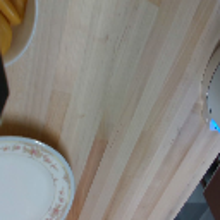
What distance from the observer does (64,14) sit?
0.285 metres

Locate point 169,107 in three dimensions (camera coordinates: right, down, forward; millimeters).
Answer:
(112, -3, 404)

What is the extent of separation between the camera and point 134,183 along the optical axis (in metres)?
0.491

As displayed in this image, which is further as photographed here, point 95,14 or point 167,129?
point 167,129

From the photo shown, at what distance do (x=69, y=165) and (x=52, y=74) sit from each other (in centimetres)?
15.0

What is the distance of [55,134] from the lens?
0.374 m

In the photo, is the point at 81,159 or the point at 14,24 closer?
the point at 14,24

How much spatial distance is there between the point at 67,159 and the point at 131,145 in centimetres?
12.8

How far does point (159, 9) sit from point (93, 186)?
0.984ft

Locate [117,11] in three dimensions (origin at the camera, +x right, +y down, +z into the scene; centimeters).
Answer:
(1.0, -10.3, 29.9)

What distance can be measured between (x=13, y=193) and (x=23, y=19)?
0.255 m

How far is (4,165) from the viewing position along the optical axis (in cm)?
36.6

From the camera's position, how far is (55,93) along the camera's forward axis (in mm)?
337

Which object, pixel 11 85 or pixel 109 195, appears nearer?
pixel 11 85

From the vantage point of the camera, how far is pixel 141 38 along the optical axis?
0.326 meters

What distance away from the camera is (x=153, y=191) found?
0.519 m

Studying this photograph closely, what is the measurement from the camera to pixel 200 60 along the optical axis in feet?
1.213
